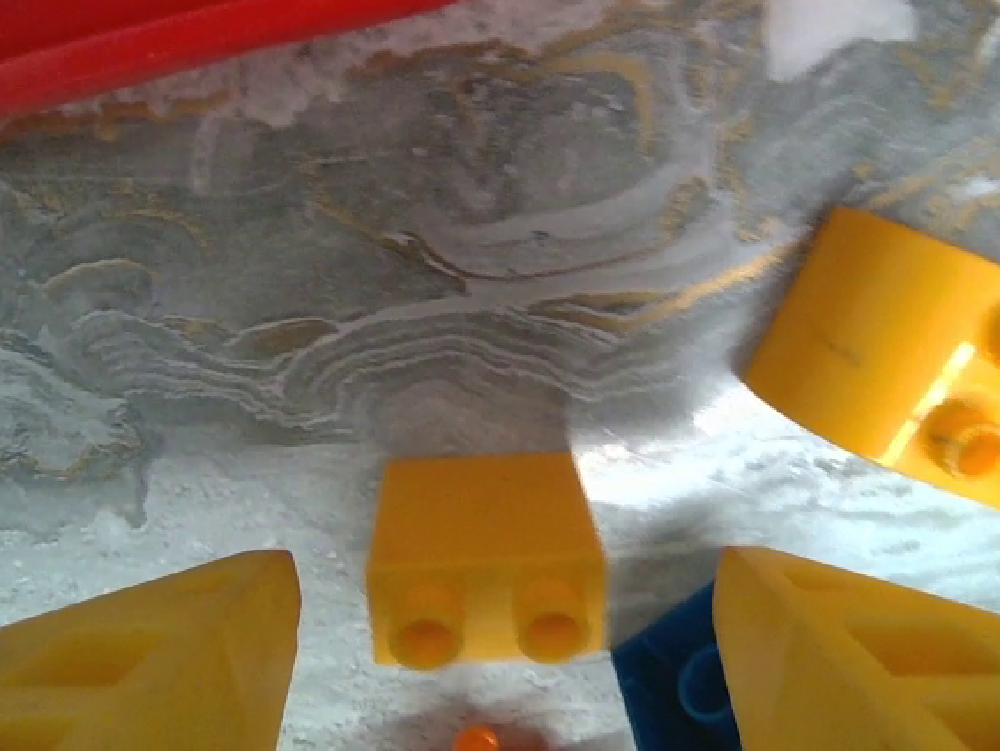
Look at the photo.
**Question:** how wide the yellow lego seen at x=488, y=566 is in mm? A rough figure will do. Return JSON.
**Answer:** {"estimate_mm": 31}

**Question:** Find the distance between the yellow lego seen at x=488, y=566 and the camera. Give it in mm. A rough figure will do. Return JSON.
**Answer:** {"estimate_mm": 89}

